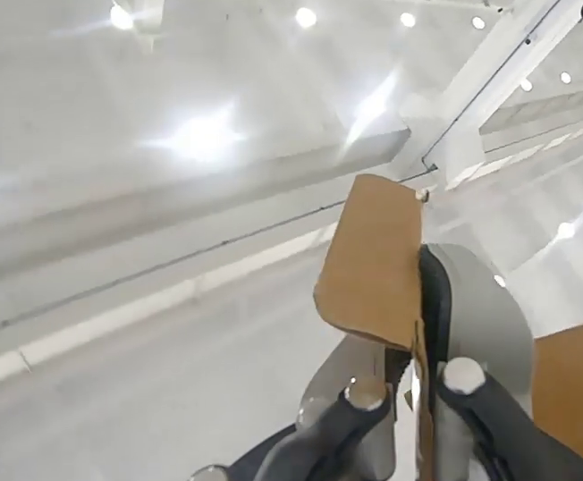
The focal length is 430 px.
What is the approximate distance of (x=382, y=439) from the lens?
0.082m

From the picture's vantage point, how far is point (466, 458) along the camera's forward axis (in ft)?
0.257

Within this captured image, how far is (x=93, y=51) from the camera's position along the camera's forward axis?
3594 mm

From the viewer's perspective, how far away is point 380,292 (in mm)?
107

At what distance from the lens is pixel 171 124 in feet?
12.038

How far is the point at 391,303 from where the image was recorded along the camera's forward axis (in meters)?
0.104

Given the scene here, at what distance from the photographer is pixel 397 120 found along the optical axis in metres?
4.339

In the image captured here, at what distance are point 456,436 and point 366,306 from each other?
37 mm

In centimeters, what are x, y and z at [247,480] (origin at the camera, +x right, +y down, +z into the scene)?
(-0.8, 4.3, 7.6)

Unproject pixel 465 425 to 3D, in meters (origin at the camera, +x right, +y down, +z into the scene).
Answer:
(0.033, 0.036, 0.075)

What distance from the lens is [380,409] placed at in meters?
0.082

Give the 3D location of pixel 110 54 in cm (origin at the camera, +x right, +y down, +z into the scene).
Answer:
(-131.8, -138.8, 362.4)

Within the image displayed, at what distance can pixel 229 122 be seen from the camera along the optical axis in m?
3.820
